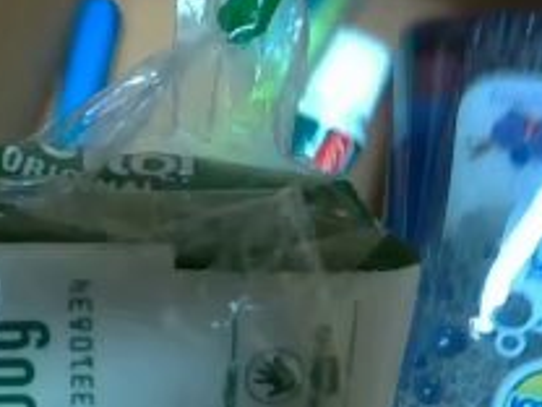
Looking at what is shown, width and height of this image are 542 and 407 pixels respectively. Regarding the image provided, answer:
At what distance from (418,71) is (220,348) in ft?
0.50

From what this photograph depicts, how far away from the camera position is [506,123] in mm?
191

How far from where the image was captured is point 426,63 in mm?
204

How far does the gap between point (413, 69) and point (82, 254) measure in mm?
158

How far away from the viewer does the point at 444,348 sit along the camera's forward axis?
0.620ft

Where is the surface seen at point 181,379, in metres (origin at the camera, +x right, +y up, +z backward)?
(-0.006, -0.013, -0.061)

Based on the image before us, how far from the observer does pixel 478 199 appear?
0.19m

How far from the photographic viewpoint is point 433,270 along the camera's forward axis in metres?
0.19

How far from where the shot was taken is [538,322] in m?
0.19

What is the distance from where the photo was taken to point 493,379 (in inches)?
7.35

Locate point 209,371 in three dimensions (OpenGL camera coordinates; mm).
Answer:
(-4, -12, -61)

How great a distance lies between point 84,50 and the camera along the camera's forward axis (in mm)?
233

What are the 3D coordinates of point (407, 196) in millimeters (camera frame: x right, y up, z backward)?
(29, 1, -201)

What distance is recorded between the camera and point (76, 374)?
0.195 ft
